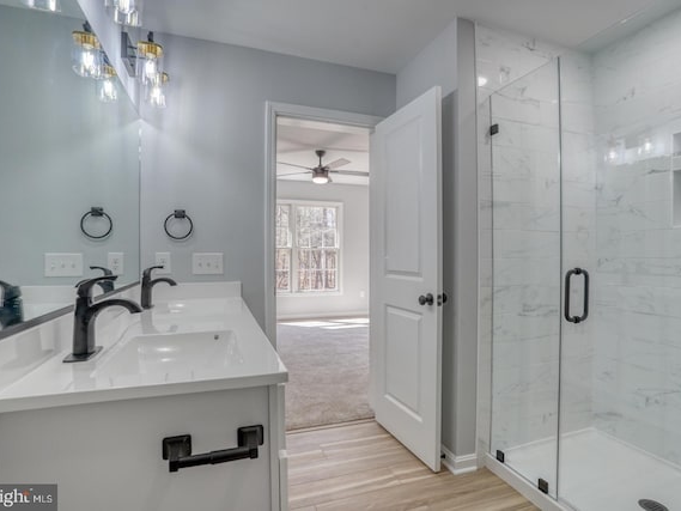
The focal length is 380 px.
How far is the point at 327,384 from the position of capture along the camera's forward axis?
3.37 meters

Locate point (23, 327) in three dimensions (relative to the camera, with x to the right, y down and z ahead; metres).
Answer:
(-0.75, 0.17, 0.92)

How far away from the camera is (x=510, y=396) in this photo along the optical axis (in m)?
2.17

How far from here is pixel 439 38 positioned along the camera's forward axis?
221 cm

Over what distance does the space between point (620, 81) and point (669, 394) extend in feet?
6.26

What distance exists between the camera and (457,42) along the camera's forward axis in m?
2.06

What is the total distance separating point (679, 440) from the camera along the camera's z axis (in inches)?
79.2

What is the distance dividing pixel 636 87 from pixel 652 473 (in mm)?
2236

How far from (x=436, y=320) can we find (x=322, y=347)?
2888 mm

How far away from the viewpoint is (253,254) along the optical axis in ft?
7.84

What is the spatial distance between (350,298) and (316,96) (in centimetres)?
493

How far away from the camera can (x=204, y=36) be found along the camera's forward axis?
2.27 metres

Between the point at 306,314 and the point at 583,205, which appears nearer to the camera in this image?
the point at 583,205

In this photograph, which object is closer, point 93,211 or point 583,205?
point 93,211

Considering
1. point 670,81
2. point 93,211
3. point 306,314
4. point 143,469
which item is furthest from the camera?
point 306,314

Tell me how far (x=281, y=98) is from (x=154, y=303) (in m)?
1.47

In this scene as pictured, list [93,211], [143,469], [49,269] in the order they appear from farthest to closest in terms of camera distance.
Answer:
[93,211]
[49,269]
[143,469]

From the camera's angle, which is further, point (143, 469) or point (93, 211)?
point (93, 211)

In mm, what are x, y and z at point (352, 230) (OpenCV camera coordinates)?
(236, -471, 7048)

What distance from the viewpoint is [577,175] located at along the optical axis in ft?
7.76

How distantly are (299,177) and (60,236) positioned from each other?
536 cm

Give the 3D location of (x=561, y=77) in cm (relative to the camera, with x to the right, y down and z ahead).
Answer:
(139, -111, 229)

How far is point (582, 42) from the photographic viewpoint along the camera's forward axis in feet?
7.21
